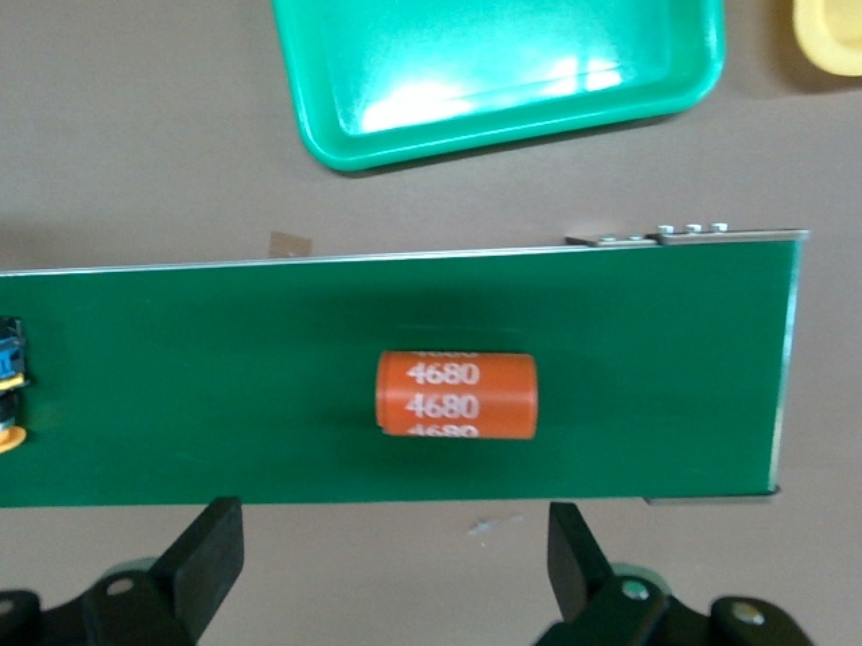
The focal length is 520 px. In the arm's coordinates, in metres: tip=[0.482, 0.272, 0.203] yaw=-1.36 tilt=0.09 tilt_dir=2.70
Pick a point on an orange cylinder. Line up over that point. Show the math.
Orange cylinder: pixel (455, 395)
Going straight down, the gripper lands at: (422, 403)
Offset right in the picture ≈ 0.017 m
Offset up in the picture ≈ 0.004 m
Picture right, in the arm's axes = (cos(yaw), sin(yaw)) = (cos(-1.36), sin(-1.36)) = (0.209, -0.978)
Picture up, in the arm's axes = (-sin(yaw), cos(yaw)) = (0.978, 0.209)
Move = offset right · picture right + offset up · picture up = 0.017 · (0.209, -0.978) + 0.004 · (0.978, 0.209) = (0.007, -0.016) m
Target = tip + move = (0.482, 0.272) + (0.007, -0.016) = (0.489, 0.256) m
Distance to move = √(0.007² + (-0.016)²) = 0.017 m
Lined up before moving (within 0.02 m)? 0.017 < 0.02, so yes
